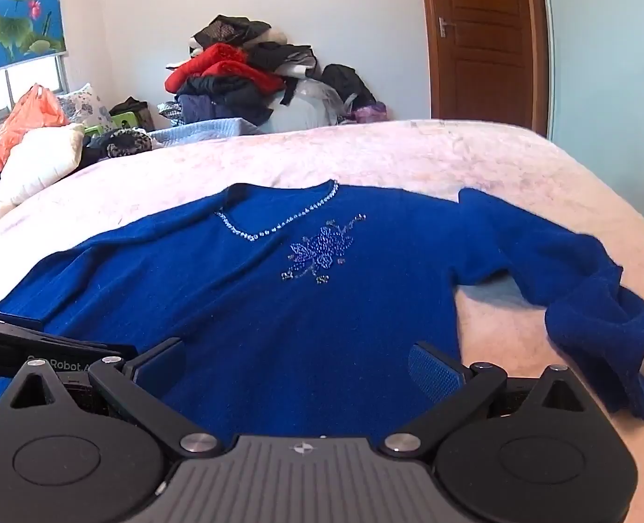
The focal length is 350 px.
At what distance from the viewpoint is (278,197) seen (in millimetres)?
448

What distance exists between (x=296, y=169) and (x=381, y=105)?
5.468 feet

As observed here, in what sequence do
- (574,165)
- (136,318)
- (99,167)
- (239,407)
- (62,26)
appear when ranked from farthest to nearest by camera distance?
(62,26), (99,167), (574,165), (136,318), (239,407)

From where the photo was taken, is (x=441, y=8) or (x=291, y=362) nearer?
(x=291, y=362)

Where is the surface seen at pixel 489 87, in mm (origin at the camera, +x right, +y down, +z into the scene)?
(1076, -1091, 1803)

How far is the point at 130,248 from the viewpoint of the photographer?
0.38 m

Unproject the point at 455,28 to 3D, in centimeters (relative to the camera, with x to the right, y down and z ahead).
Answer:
(83.6, -140.7, 164.2)

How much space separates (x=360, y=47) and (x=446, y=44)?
54.9cm

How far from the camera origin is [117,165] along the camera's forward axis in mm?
734

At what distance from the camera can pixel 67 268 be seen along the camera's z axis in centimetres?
33.6

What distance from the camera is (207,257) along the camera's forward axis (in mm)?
345

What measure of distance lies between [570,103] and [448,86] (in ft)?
3.87

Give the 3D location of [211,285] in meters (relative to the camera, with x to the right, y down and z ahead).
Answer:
(-0.099, 0.022, 0.300)

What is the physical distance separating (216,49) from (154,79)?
1.08 m

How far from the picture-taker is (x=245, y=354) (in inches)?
9.09

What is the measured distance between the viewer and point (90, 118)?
179.2 cm

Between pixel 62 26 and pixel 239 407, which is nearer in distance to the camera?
pixel 239 407

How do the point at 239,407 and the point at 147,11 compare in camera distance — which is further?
the point at 147,11

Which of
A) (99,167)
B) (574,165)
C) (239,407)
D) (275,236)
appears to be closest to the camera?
(239,407)

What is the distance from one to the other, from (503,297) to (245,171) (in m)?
0.46

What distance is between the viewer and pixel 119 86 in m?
2.26

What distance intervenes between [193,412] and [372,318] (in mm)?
139

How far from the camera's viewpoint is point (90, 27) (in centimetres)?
184.2
